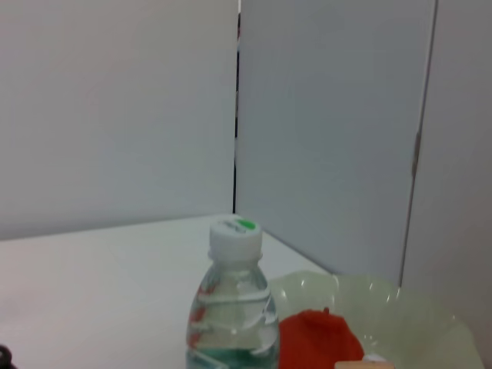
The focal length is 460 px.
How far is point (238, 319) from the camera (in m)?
0.280
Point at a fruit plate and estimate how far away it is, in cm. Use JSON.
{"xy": [430, 323], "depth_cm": 43.0}
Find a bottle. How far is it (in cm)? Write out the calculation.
Position in the image: (234, 307)
Edges: (197, 291), (270, 291)
Size in the image = 270 - 197 = 73 px
Real size: about 4.7 cm
Distance = focal length * real size / size in the image = 460 * 4.7 / 73 = 29.6 cm
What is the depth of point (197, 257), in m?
0.665
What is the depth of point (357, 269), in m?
0.589
